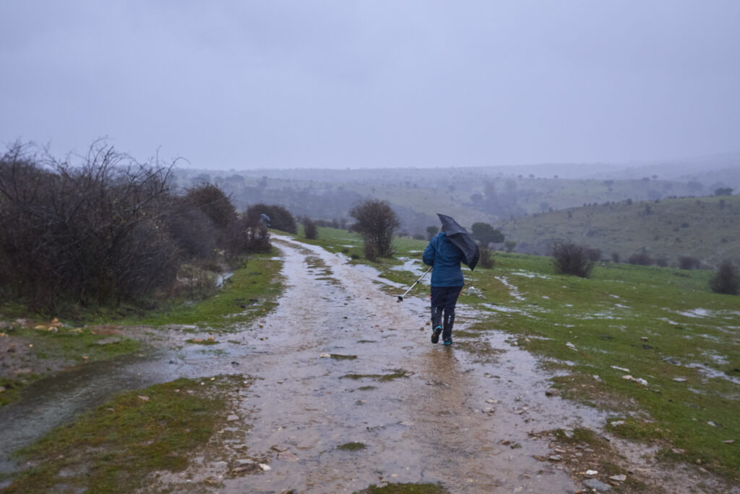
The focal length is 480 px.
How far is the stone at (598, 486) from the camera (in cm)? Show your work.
Edges: (584, 480), (609, 491)
True size ≈ 24.4 cm
Size in pixels = √((609 − 584)² + (491 − 480)²) = 27 px
Distance = focal length × true size / size in pixels = 480 × 24.4 / 27 = 433.8 cm
